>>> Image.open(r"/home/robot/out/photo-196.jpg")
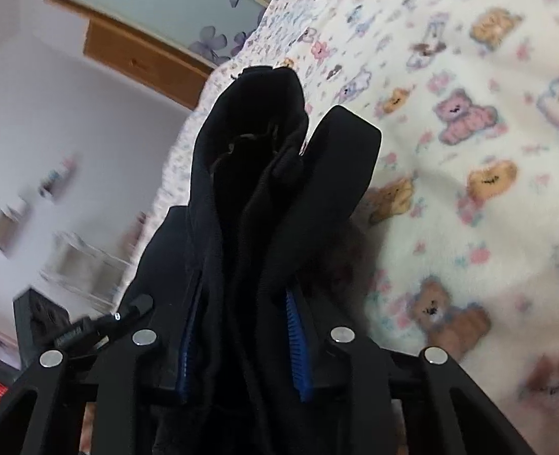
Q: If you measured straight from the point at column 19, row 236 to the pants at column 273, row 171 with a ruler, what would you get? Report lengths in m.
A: Roughly 2.76 m in a straight line.
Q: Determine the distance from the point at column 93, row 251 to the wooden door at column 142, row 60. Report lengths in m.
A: About 2.11 m apart.
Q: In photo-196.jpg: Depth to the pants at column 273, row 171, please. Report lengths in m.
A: Looks like 0.12 m.
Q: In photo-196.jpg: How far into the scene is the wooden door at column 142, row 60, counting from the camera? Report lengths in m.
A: 2.79 m, roughly.
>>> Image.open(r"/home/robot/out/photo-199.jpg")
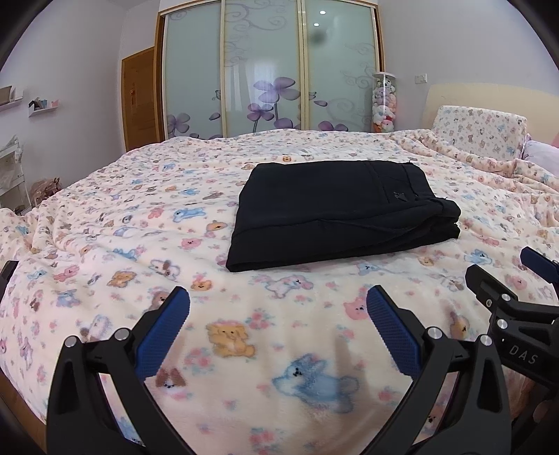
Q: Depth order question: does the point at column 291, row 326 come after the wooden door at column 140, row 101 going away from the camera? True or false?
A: False
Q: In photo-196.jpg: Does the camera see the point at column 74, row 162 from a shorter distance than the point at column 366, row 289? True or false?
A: False
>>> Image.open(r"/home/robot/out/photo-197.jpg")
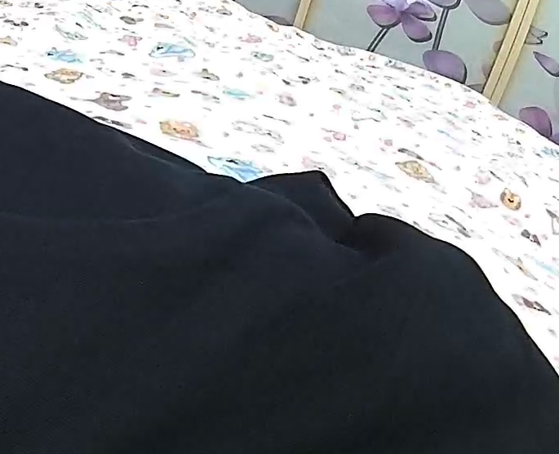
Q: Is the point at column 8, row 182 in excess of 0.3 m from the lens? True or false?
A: False
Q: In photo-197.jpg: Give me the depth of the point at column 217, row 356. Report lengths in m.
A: I'd say 0.13 m.
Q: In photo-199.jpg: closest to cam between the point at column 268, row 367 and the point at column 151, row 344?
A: I'd say the point at column 151, row 344.
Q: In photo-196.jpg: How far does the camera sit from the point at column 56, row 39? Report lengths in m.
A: Around 2.47 m.
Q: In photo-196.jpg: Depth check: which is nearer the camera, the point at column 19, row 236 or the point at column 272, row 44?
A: The point at column 272, row 44, it seems.
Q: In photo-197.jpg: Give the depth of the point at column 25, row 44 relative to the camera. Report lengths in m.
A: Somewhere near 0.44 m.
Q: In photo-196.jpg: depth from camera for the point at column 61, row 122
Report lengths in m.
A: 2.42 m, roughly.
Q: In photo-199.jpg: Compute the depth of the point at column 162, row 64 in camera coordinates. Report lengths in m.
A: Looks like 1.63 m.
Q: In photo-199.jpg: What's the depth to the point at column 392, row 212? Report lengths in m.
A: Close to 0.23 m.
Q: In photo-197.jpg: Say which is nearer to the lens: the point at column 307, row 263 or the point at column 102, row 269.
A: The point at column 102, row 269, it seems.
